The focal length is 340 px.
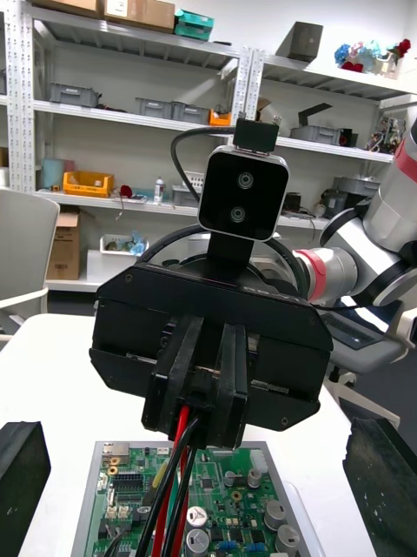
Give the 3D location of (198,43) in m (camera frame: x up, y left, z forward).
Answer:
(1.421, 0.043, 2.048)

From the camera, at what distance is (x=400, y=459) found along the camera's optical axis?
0.274ft

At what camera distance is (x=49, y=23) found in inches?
78.91

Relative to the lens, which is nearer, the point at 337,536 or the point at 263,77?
the point at 337,536

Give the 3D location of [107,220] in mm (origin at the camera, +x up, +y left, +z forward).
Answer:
(437, 759, 2633)

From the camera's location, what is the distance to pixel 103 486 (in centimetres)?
31.6

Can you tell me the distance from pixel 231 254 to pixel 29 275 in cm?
115.6

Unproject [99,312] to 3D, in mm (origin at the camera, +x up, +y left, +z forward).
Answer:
(-18, 53, 170)

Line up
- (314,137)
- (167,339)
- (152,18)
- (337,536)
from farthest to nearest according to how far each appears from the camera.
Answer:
(314,137)
(152,18)
(337,536)
(167,339)

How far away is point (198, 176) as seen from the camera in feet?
7.95

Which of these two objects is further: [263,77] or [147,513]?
[263,77]

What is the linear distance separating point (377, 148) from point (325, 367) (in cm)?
299.0

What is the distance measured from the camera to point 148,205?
2.45m

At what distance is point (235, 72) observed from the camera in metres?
2.26

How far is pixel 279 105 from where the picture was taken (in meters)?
2.62

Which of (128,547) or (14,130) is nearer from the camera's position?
(128,547)

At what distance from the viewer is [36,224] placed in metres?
1.21

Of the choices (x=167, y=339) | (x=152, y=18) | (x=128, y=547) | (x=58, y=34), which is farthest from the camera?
(x=58, y=34)

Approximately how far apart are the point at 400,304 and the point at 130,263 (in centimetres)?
175.3

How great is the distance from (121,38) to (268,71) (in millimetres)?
1011

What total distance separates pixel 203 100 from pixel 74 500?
2.65 meters

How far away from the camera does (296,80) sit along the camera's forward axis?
247.7 centimetres

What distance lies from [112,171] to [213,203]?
260.5cm
